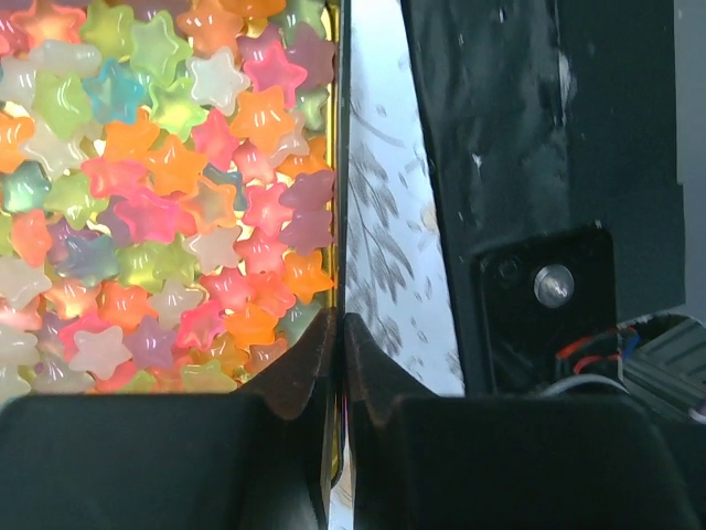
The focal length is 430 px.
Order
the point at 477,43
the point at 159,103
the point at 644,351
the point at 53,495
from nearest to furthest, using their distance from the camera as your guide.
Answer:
the point at 53,495 < the point at 159,103 < the point at 477,43 < the point at 644,351

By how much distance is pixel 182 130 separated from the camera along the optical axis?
14.0 centimetres

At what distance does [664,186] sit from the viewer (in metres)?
0.208

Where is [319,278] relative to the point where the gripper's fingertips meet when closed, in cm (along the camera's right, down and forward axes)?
(-0.7, -1.5, 0.3)

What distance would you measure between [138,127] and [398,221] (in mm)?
107

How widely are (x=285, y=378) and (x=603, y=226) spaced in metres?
0.188

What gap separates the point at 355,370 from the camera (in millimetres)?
92

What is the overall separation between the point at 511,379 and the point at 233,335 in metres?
0.143

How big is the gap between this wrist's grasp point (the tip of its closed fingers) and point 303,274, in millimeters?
21

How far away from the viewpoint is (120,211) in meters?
0.141

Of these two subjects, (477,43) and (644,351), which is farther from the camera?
(644,351)

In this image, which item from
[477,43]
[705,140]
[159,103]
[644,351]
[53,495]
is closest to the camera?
[53,495]

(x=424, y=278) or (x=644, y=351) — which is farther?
(x=644, y=351)

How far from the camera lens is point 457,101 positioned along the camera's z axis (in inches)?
7.22

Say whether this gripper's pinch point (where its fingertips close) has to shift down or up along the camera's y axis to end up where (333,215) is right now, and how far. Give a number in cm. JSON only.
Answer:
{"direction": "up", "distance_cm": 3.6}

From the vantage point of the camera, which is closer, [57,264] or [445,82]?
[57,264]

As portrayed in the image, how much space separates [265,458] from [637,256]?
231mm

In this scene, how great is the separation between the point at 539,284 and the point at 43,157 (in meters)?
0.208

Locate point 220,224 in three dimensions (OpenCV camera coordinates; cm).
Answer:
(-4.2, -1.5, 14.6)

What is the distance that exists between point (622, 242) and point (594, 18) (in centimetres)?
10.3

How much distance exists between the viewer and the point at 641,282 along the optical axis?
218mm

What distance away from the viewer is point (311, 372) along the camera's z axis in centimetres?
9.1

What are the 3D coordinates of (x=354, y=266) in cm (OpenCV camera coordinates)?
(0.5, -0.1, 19.2)

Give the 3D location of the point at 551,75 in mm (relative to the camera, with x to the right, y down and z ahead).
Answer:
(90, -84, 187)

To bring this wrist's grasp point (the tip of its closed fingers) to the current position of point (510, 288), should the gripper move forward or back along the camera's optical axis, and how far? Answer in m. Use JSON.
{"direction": "forward", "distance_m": 0.057}

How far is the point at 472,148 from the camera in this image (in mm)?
190

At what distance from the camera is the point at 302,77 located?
0.140 meters
